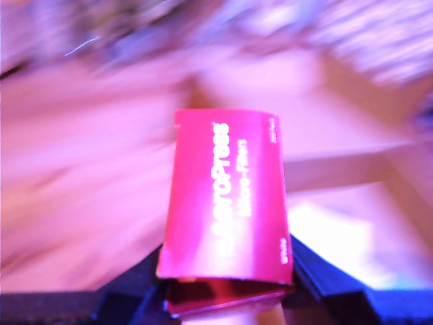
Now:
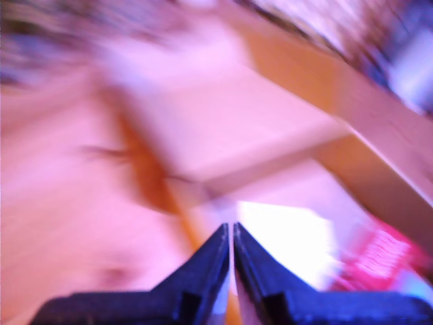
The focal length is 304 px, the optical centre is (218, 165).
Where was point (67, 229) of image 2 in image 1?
[129, 195]
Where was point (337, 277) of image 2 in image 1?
hidden
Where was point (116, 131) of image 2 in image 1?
hidden
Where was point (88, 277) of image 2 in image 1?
[141, 237]
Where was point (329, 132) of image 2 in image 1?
[376, 158]
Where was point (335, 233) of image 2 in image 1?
[370, 251]
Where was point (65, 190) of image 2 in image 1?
[132, 165]
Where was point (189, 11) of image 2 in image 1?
[255, 46]
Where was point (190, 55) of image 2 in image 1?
[255, 76]
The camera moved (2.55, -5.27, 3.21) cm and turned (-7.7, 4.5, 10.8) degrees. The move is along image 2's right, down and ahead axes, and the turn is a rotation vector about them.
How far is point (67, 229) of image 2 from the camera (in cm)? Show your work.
Same point in image 1: (129, 195)
Lens distortion: small
With the camera's turn undone = (129, 195) rotated by (7.7, -4.5, -10.8) degrees = (107, 173)
Disparity in y = 173 - 229 = -56 px
Pixels from centre = 173 - 165 = 8 px
Depth = (focal length * move down - pixels from centre * move ahead) / disparity = (304 * (-5.27) - 8 * 3.21) / (-56) = (-1602.08 - 25.68) / (-56) = -1627.76 / (-56) = 29.1 cm
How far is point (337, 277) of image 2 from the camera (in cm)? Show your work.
Same point in image 1: hidden, so can't triangulate
Depth ≈ 28.4 cm
